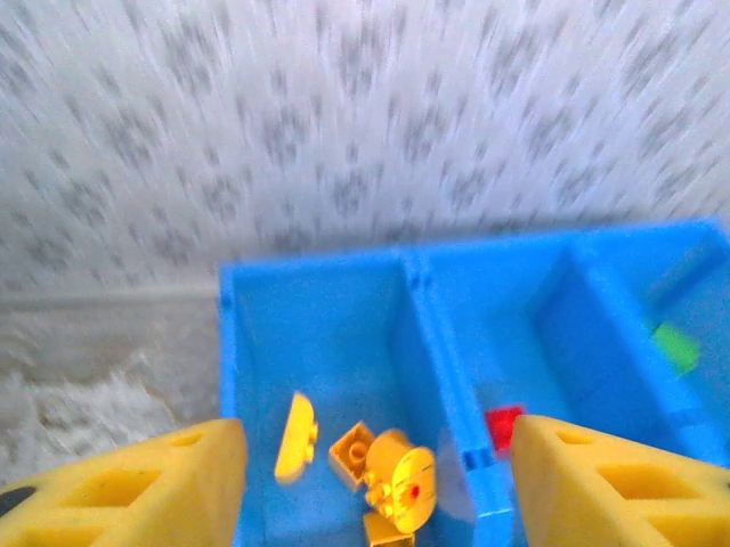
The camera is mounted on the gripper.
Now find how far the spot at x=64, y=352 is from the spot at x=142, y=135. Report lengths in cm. 21.7 centimetres
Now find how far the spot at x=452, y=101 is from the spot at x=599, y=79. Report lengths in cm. 12.1 centimetres
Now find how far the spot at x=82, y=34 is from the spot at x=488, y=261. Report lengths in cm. 33.9 centimetres
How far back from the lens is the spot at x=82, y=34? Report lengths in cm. 27.9 centimetres
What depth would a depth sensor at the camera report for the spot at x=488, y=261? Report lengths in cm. 39.5 centimetres
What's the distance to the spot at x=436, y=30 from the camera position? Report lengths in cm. 30.9 centimetres
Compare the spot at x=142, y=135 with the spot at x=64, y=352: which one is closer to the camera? the spot at x=142, y=135
